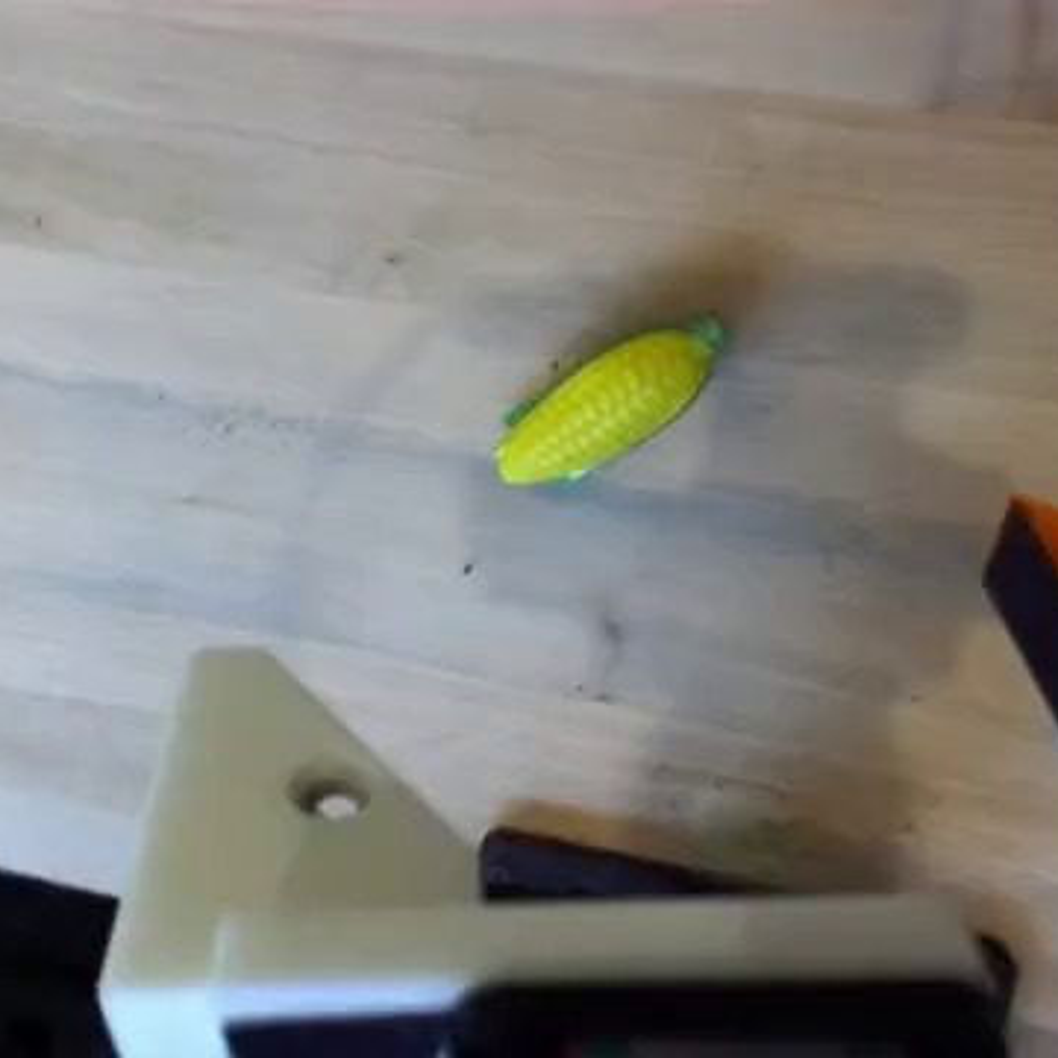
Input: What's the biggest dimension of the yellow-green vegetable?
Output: Approximately 9 cm
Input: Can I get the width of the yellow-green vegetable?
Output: Approximately 3 cm
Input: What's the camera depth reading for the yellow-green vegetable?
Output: Approximately 37 cm
